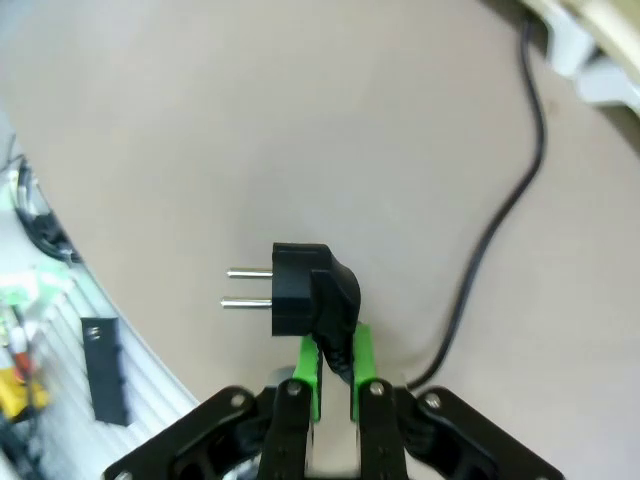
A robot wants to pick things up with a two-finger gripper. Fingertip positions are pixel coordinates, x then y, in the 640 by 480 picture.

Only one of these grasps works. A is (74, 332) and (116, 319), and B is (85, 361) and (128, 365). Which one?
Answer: B

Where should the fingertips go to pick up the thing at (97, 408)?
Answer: [[83, 359], [131, 379]]

